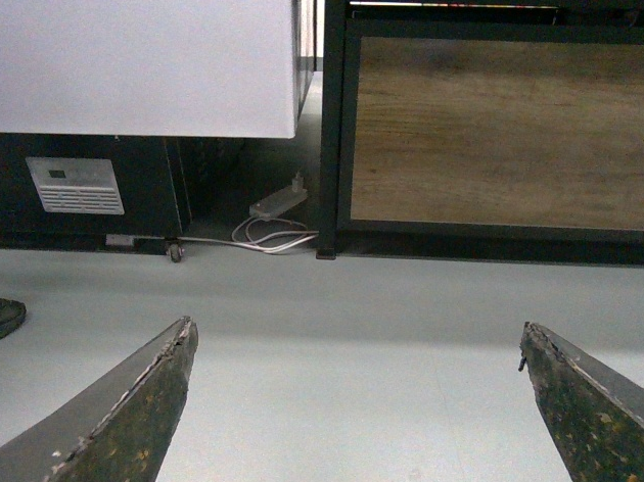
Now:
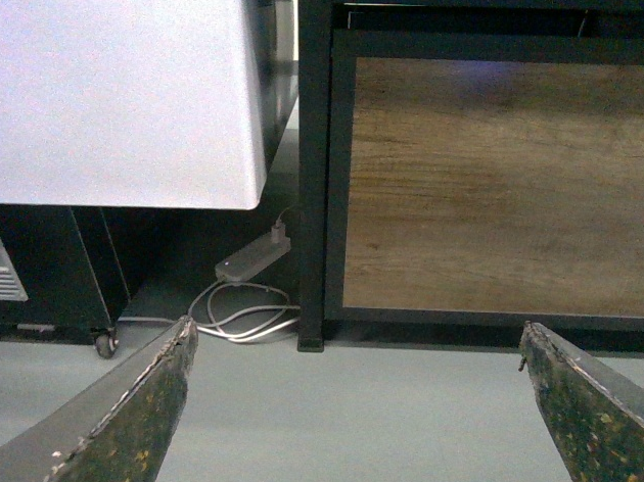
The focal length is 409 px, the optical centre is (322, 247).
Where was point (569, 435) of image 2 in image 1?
on the gripper
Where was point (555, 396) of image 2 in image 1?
on the gripper
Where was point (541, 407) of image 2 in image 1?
on the gripper
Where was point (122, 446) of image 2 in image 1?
on the gripper
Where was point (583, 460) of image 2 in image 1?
on the gripper
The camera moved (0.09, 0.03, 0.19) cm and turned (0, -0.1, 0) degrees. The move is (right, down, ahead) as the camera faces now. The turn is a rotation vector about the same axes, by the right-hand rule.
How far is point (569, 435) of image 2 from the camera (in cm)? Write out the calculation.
Match in image 1: it moves with the camera, so can't triangulate
Depth by eye ~ 8.3 cm
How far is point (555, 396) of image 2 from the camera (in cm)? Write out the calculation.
Match in image 1: it moves with the camera, so can't triangulate
Depth by eye ~ 8.7 cm
